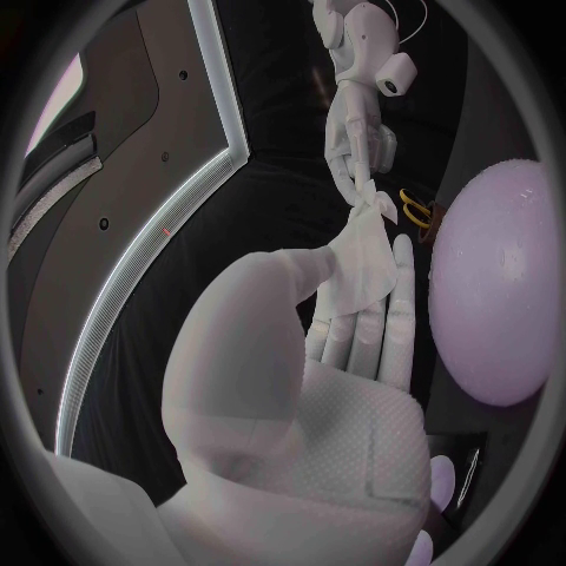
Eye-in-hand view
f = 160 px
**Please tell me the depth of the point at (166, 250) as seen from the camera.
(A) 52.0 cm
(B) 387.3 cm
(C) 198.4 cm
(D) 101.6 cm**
D

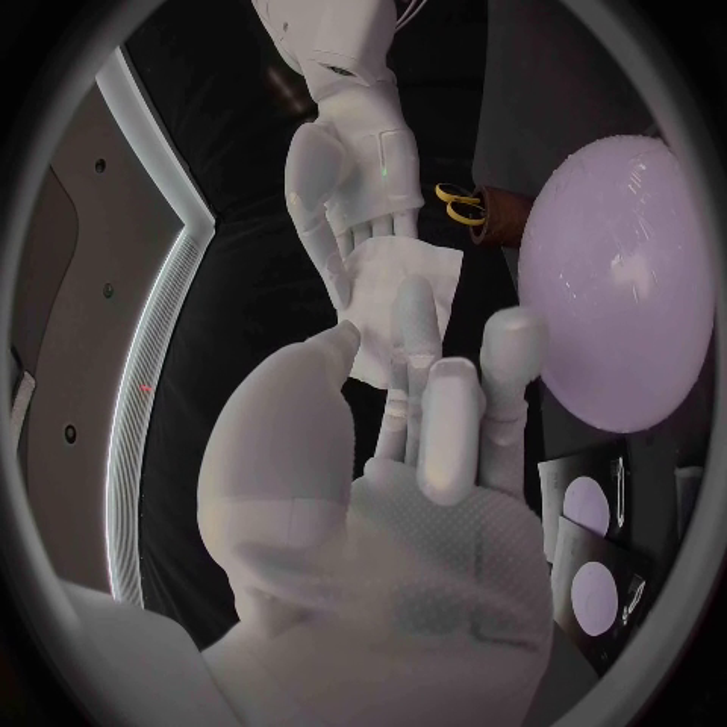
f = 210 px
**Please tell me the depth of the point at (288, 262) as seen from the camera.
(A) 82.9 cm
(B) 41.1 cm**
A

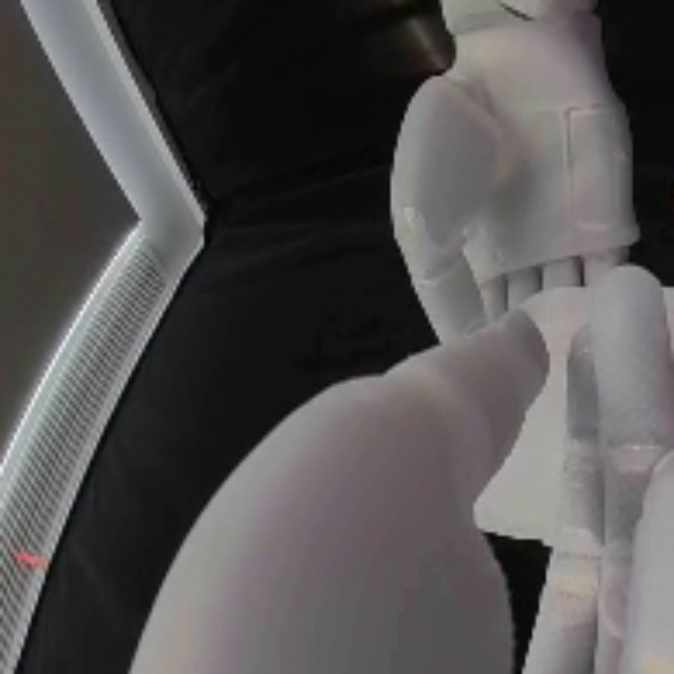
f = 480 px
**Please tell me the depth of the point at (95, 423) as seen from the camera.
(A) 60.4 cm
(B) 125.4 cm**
B

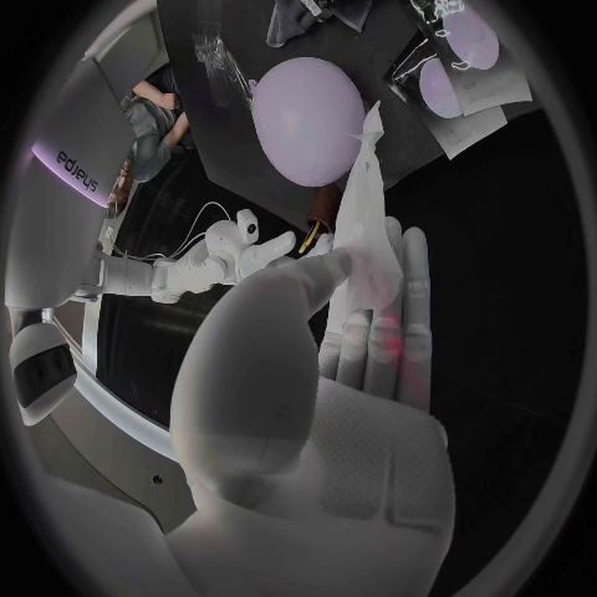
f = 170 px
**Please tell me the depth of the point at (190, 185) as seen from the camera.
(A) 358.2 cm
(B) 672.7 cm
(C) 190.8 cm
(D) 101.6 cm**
D

